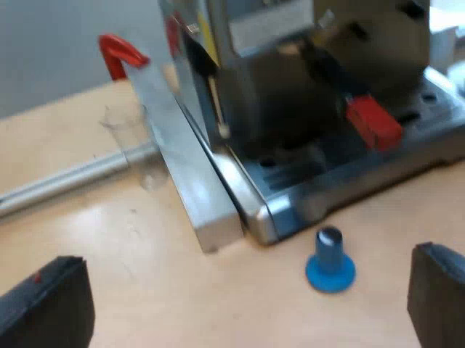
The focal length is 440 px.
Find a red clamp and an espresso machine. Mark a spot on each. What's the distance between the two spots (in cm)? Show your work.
Red clamp: pixel (378, 128), depth ≈ 32.0 cm
Espresso machine: pixel (315, 105), depth ≈ 56.6 cm
Gap in the image plane ≈ 6.1 cm
Depth gap = 56.6 − 32.0 = 24.6 cm
Straight-line distance = √(gap in the image plane² + depth gap²) = √(6.1² + 24.6²) = 25.3 cm
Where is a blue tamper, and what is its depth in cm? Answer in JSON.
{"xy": [330, 270], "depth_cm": 43.4}
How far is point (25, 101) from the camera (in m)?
1.132
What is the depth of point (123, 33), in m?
0.848
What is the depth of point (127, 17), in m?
1.097
